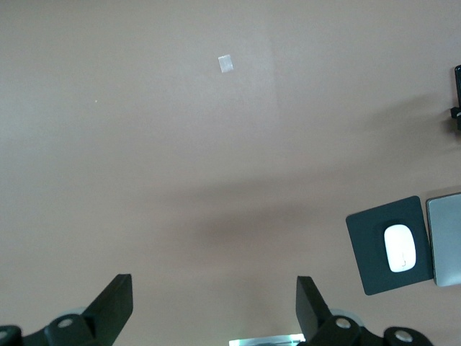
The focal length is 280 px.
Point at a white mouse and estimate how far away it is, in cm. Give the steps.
Pixel: (399, 241)
Edges: (386, 250), (414, 245)
Apparent span = sqrt((414 - 386)^2 + (250 - 245)^2) = 28 px
Real span: about 5.9 cm
Distance = focal length * real span / apparent span = 280 * 5.9 / 28 = 59.0 cm
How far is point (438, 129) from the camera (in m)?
0.562
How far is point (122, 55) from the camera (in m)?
0.557
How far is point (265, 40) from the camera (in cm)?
54.1
